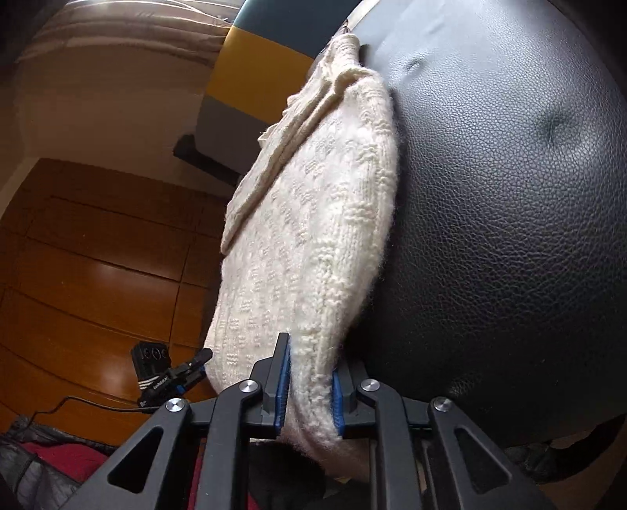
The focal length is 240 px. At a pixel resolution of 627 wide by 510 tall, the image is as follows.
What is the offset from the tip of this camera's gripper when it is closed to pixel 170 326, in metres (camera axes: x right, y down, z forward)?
(-0.775, 0.261, 1.041)

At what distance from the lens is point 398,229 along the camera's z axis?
0.117m

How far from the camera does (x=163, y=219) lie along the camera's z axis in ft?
4.619

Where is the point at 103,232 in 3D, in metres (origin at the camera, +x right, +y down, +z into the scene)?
(-1.319, -0.267, 1.118)

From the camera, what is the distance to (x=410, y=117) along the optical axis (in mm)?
121

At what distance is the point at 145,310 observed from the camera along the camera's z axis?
3.690ft

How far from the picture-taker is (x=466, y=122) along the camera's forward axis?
8.5 centimetres

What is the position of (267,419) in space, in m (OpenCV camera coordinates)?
(-0.014, 0.048, 0.068)

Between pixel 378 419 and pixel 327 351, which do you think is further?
pixel 327 351

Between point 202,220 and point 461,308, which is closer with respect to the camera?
point 461,308

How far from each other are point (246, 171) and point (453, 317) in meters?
1.308

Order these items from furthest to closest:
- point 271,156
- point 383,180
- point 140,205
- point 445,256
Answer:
point 140,205, point 271,156, point 383,180, point 445,256

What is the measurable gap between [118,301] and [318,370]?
144.4 cm

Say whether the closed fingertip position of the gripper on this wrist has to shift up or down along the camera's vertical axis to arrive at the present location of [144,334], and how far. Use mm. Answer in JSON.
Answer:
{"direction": "down", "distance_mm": 292}

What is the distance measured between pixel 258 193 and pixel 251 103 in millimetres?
831

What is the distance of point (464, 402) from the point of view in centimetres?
6.8

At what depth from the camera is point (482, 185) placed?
7.7cm

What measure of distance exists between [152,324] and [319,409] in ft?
4.486

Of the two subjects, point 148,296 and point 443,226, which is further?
point 148,296

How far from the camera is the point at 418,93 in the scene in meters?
0.118

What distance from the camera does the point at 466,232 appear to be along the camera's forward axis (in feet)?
0.273

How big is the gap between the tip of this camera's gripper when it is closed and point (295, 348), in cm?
2.7

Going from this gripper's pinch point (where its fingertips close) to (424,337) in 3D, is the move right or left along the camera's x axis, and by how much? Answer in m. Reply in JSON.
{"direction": "right", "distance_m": 0.048}

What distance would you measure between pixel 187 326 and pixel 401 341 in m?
1.368

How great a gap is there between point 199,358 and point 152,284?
1180 mm

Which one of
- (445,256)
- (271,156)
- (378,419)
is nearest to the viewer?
(378,419)

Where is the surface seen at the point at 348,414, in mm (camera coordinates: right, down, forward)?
(14, 48, 71)
